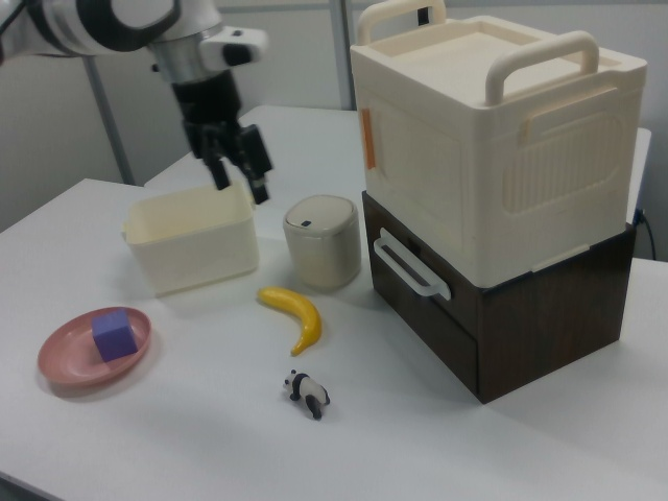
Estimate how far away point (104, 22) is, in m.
0.611
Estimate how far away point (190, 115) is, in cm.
75.2
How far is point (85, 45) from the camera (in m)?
0.640
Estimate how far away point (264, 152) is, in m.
0.762
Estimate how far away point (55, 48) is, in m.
0.679
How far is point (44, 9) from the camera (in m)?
0.638
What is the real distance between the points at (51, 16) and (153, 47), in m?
0.113
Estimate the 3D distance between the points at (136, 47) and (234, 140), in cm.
16.1
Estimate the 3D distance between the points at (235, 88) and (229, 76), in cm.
1.9
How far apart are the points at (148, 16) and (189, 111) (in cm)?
13.6
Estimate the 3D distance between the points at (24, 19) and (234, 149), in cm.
26.1
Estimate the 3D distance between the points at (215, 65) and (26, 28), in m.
0.197
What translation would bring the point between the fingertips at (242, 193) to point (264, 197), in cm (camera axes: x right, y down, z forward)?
3.4, 0.9, -4.3
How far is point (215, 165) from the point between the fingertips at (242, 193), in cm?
5.6
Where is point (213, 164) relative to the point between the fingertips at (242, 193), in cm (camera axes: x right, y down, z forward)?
-4.1, -4.0, 1.1
